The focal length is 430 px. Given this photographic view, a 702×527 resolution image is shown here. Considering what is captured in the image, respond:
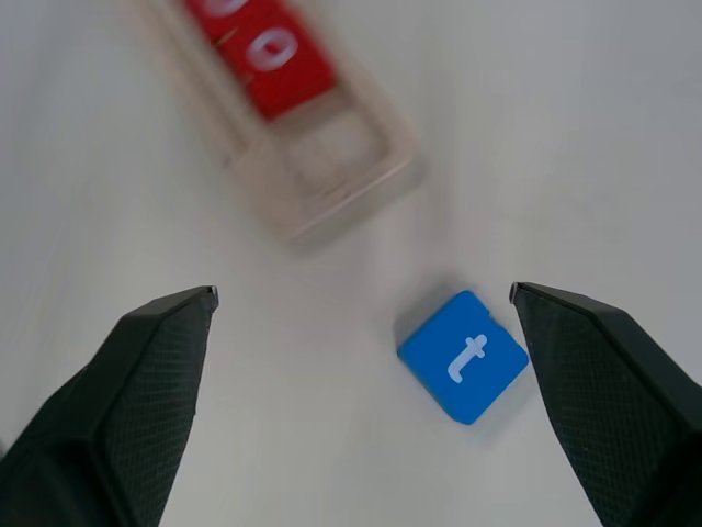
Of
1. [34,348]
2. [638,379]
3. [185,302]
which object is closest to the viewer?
[638,379]

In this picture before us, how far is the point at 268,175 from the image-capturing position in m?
0.15

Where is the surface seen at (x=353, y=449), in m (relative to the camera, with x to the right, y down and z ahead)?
(0.003, 0.060, 0.139)

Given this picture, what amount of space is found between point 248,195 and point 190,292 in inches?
2.45

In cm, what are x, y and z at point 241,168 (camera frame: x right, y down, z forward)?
(-3.5, -3.2, 14.8)

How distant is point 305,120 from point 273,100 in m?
0.01

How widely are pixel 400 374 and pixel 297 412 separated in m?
0.04

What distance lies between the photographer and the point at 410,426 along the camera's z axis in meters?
0.14

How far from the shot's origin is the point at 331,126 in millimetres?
155

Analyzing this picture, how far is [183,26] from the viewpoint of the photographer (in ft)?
0.50

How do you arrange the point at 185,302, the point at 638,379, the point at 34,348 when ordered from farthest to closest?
1. the point at 34,348
2. the point at 185,302
3. the point at 638,379

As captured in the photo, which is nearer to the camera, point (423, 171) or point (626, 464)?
point (626, 464)

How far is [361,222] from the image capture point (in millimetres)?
154

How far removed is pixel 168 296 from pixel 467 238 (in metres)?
0.10

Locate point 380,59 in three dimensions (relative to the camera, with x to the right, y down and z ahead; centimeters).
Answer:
(1.3, -7.5, 15.9)

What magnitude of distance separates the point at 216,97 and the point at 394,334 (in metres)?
0.10

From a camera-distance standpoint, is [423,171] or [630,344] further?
[423,171]

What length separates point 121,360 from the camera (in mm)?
65

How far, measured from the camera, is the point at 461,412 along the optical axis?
138 millimetres

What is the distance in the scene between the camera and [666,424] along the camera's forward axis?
57 millimetres

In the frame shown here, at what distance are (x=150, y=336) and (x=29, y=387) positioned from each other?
0.329 ft

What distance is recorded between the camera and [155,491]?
7.0cm

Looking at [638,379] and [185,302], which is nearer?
[638,379]
